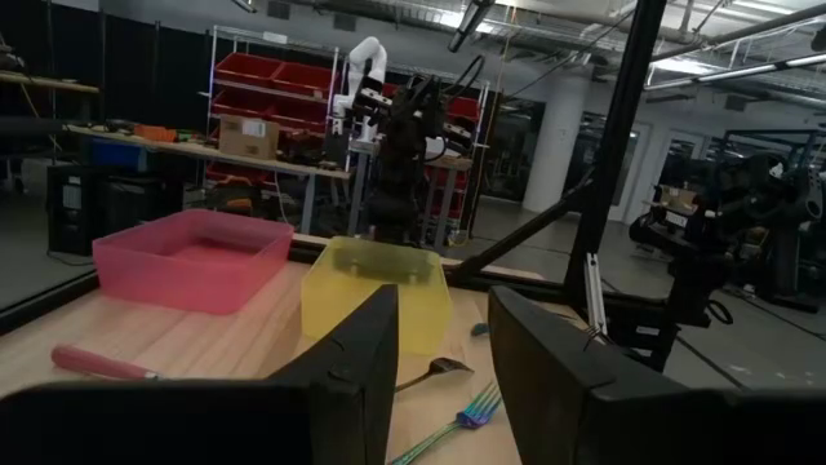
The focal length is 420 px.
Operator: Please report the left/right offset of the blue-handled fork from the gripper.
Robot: Estimate: 0.046 meters right.
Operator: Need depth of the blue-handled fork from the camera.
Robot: Estimated at 0.408 meters.
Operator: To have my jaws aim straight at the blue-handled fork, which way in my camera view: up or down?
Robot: Move the hand down.
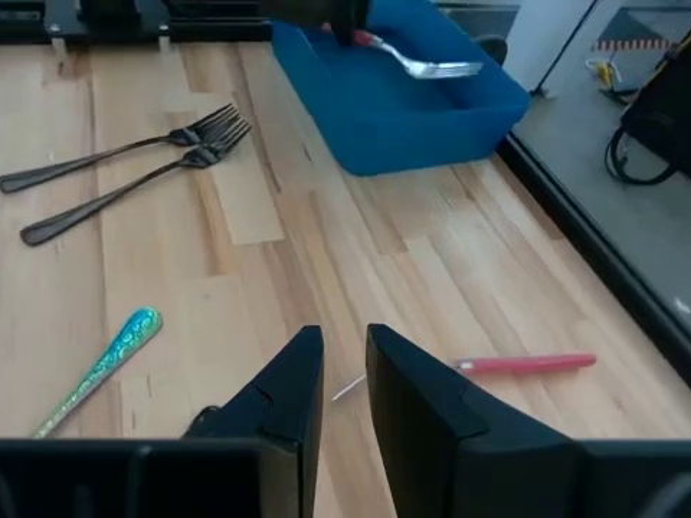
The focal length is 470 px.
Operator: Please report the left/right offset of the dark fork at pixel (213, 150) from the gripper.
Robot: Estimate: 0.093 meters left.
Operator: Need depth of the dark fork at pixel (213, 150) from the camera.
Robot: Estimated at 0.416 meters.
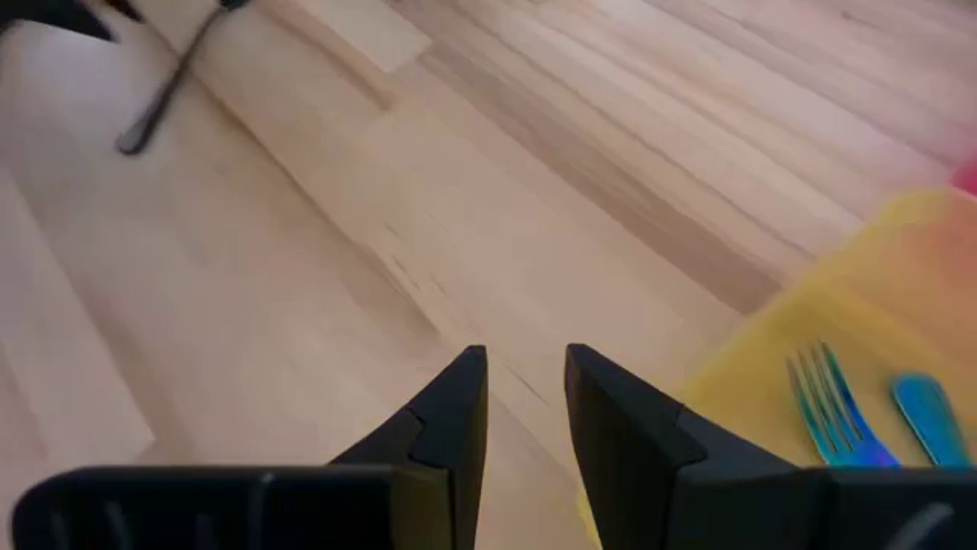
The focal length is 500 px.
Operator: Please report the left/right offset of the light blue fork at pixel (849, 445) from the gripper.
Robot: Estimate: 0.143 meters right.
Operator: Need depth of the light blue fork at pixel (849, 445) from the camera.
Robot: Estimated at 0.206 meters.
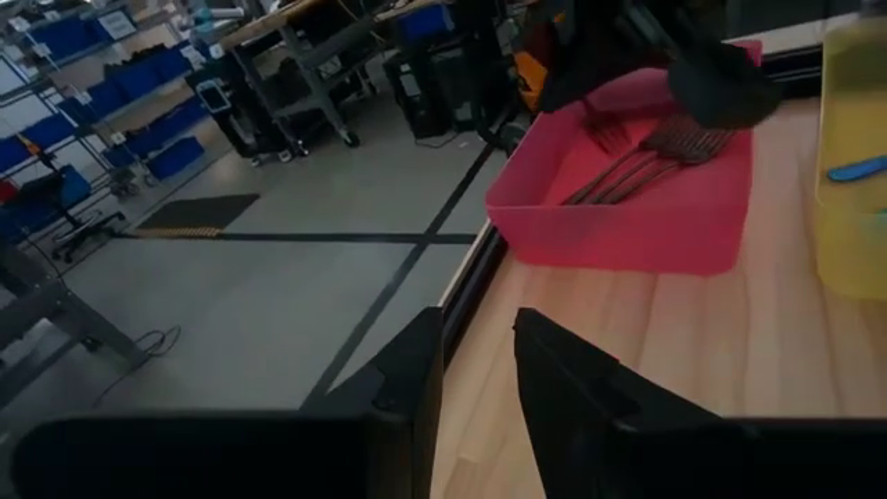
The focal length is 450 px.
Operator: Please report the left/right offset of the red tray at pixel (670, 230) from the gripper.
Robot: Estimate: 0.139 meters right.
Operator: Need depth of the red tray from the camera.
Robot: Estimated at 0.300 meters.
